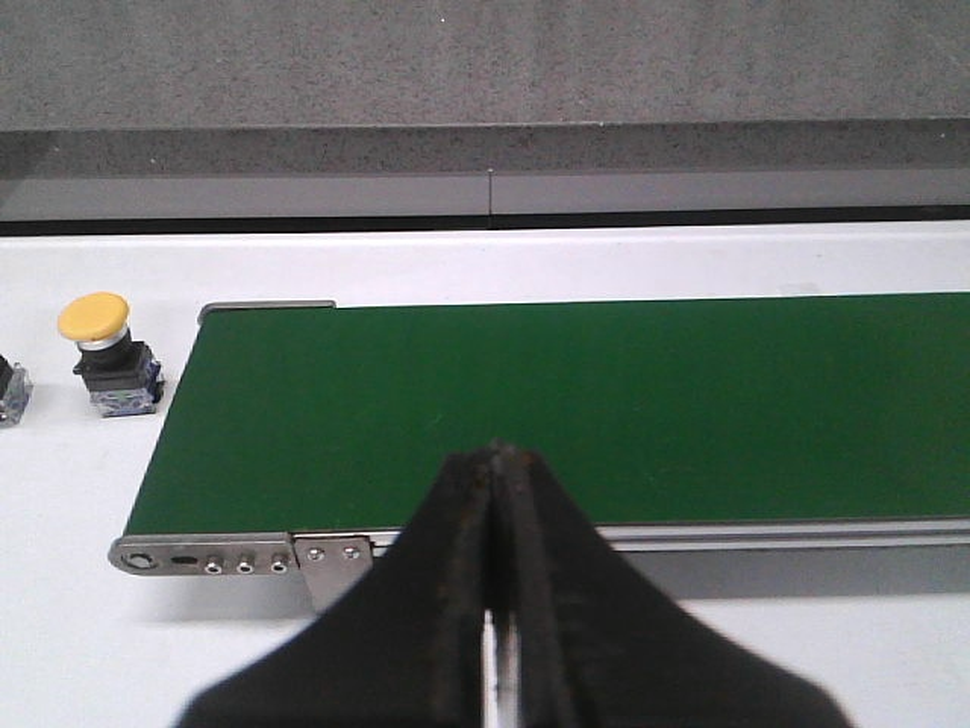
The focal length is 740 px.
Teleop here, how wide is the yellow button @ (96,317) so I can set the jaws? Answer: Around 37 mm, I'd say.
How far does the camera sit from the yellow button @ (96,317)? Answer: Around 426 mm.
